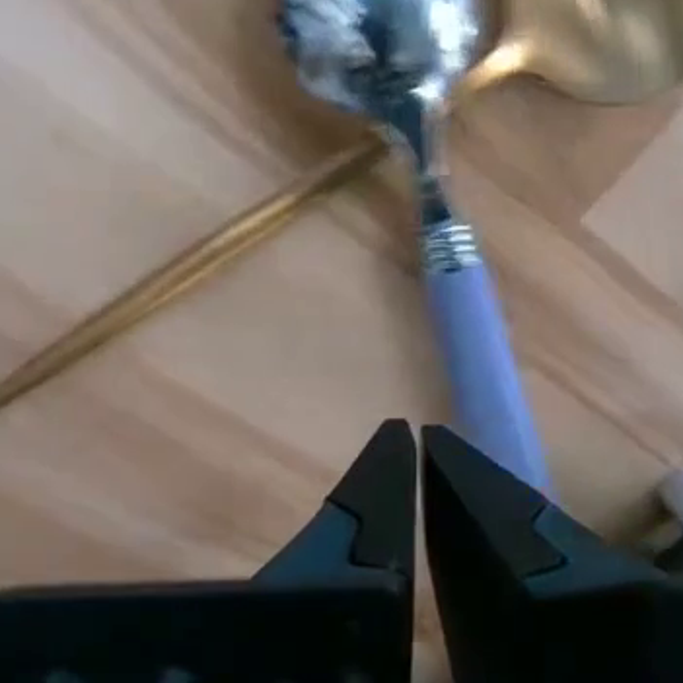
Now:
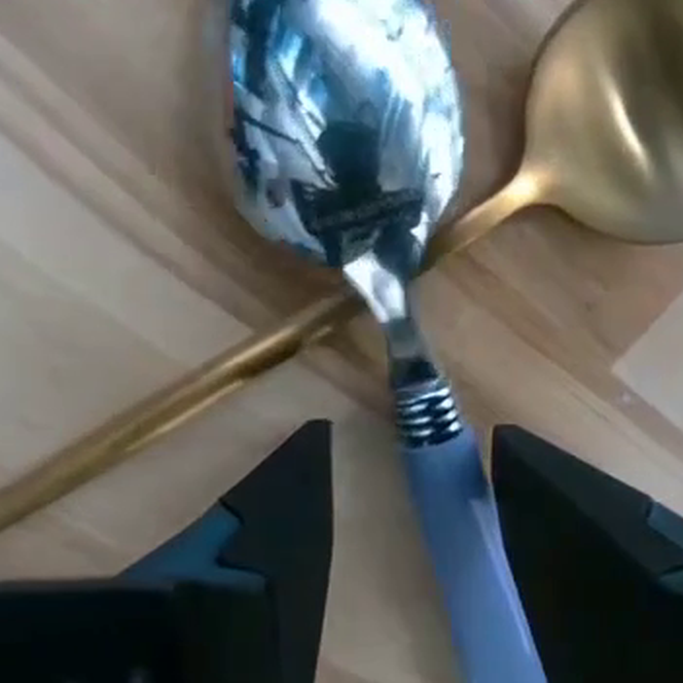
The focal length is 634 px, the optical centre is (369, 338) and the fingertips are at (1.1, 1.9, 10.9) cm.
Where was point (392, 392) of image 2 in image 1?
[416, 228]
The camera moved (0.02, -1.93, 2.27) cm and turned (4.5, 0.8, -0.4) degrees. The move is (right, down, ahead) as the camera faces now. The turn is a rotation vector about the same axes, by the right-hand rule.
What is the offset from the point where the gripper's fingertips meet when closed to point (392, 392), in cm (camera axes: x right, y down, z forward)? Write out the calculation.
Match in image 1: (416, 228)
Lens distortion: small
Without the rotation = (416, 228) rotated by (-4.5, -0.8, 0.4) degrees = (407, 279)
Disparity in y = 279 − 392 = -113 px
Pixels from centre = 279 − 338 = -59 px
Depth = (focal length × move down − pixels from centre × move ahead) ÷ disparity = (634 × (-1.93) − (-59) × 2.27) ÷ (-113) = (-1223.62 − (-133.93)) ÷ (-113) = -1089.69 ÷ (-113) = 9.6 cm
Right of the camera = (x − centre x) × depth ÷ focal length = (392 − 369) × 9.6 ÷ 634 = 0.3 cm
Down from the camera = (y − centre y) × depth ÷ focal length = (392 − 338) × 9.6 ÷ 634 = 0.8 cm
From the fingertips = (right, down, depth) − fingertips = (0.3, 0.8, 9.6) − (1.1, 1.9, 10.9) = (-0.8, -1.1, -1.3) cm
Between the fingers? maybe
